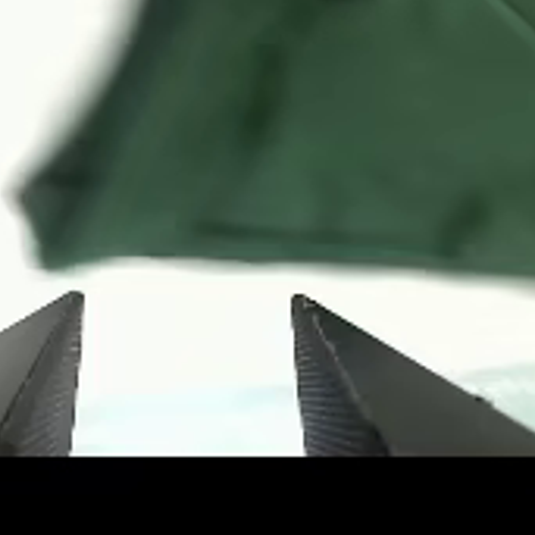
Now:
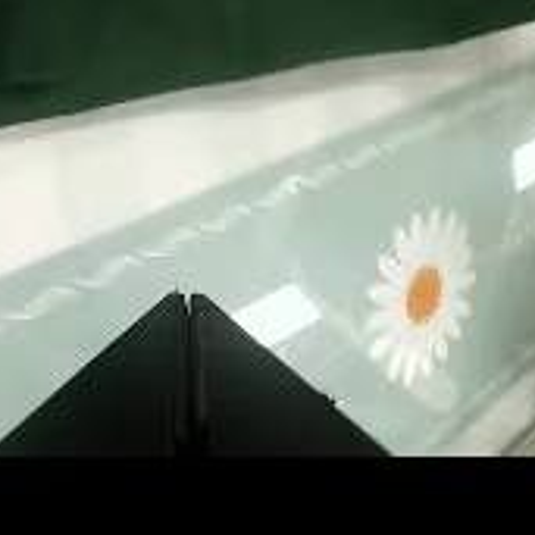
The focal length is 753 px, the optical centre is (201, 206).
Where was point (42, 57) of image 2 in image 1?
[459, 240]
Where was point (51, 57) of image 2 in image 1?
[464, 242]
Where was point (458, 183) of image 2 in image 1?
out of view
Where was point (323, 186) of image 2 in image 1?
out of view
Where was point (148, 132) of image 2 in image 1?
[491, 313]
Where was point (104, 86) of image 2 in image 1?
[484, 272]
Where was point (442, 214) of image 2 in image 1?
out of view
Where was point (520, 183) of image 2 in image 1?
out of view
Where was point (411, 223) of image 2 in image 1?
out of view
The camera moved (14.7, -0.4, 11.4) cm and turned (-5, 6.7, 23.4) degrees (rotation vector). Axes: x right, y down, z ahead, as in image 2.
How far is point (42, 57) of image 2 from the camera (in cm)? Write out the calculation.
Match in image 1: (459, 240)
Lens distortion: small
With the camera's turn undone = (459, 240) rotated by (5, -6.7, -23.4) degrees = (347, 91)
Disparity in x = 347 - 42 = 305 px
Pixels from centre = 347 - 201 = 146 px
Depth = (focal length * move right - pixels from centre * move ahead) / disparity = (753 * 14.7 - 146 * 11.4) / 305 = (11069.1 - 1664.4) / 305 = 9404.7 / 305 = 30.8 cm
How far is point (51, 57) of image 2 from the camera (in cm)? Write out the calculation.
Match in image 1: (464, 242)
Lens distortion: small
With the camera's turn undone = (464, 242) rotated by (5, -6.7, -23.4) degrees = (352, 91)
Disparity in x = 352 - 51 = 301 px
Pixels from centre = 352 - 201 = 151 px
Depth = (focal length * move right - pixels from centre * move ahead) / disparity = (753 * 14.7 - 151 * 11.4) / 301 = (11069.1 - 1721.4) / 301 = 9347.7 / 301 = 31.1 cm
